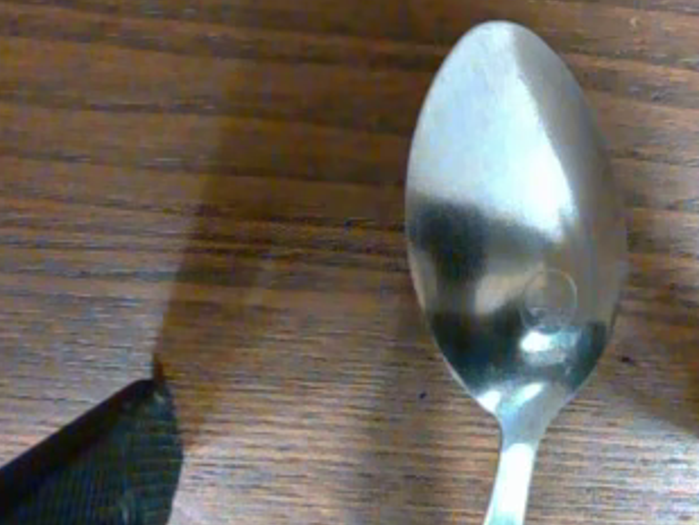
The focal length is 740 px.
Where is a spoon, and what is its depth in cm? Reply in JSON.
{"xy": [514, 209], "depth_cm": 7.7}
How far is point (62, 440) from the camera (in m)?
0.07
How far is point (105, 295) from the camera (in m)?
0.09
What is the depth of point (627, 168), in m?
0.09
